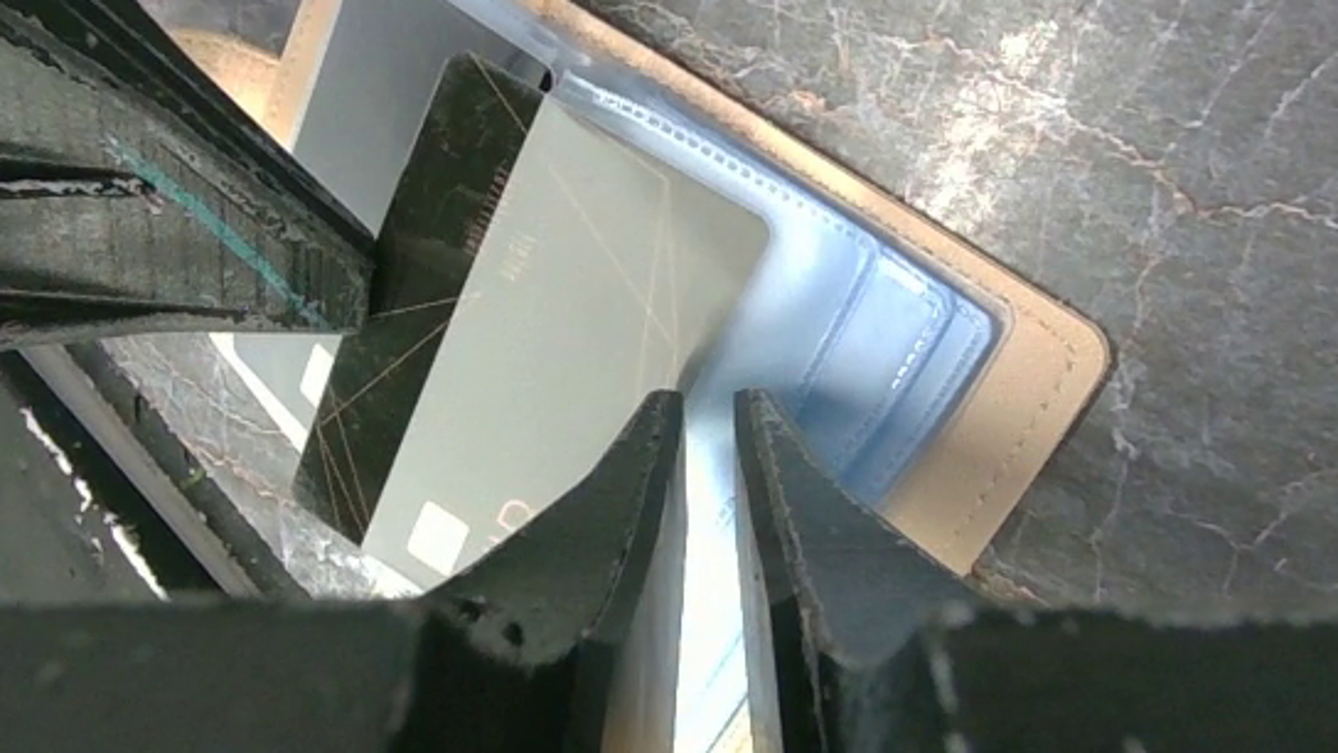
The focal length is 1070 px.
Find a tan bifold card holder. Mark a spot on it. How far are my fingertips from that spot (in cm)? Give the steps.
Where the fingertips would meet: pixel (711, 412), depth ~ 14.9 cm
Tan bifold card holder: pixel (416, 3), depth ~ 18.8 cm
Forward = object depth - fingertip depth = 18.8 - 14.9 = 3.9 cm
Right of the fingertips ~ -5.3 cm
Down from the fingertips ~ -6.8 cm
Straight-line distance = sqrt(forward**2 + right**2 + down**2) = sqrt(3.9**2 + (-5.3)**2 + (-6.8)**2) = 9.5 cm
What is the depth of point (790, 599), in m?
0.076
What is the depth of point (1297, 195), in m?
0.121
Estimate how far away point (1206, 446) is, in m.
0.127
